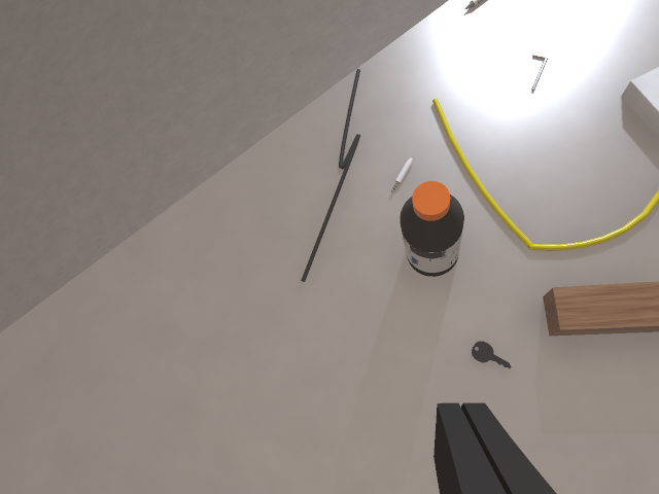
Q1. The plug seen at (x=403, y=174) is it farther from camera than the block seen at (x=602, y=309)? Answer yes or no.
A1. yes

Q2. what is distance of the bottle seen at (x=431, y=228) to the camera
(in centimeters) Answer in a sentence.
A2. The depth of the bottle seen at (x=431, y=228) is 38.4 cm.

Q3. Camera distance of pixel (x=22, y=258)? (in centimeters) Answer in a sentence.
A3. Pixel (x=22, y=258) has a depth from the camera of 154.3 cm.

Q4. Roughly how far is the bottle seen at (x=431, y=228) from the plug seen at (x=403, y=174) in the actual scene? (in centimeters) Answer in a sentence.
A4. The estimated distance from the plug seen at (x=403, y=174) to the bottle seen at (x=431, y=228) is 16.3 cm.

